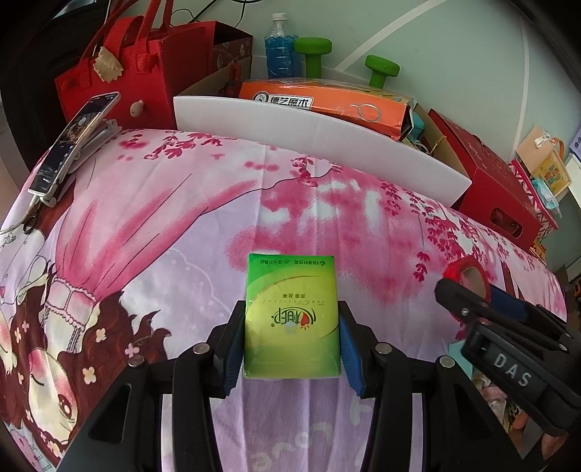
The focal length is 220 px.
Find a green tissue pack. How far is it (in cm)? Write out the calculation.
Position in the image: (291, 325)
Edges: (245, 316), (338, 316)
Apparent size = 338 - 245 = 93 px
Physical size ≈ 4.4 cm
Depth = focal length * physical size / apparent size = 220 * 4.4 / 93 = 10.4 cm
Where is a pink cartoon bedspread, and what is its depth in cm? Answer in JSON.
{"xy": [136, 263], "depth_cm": 13.2}
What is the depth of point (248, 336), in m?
0.095
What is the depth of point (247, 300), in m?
0.103
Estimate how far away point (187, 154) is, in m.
0.194
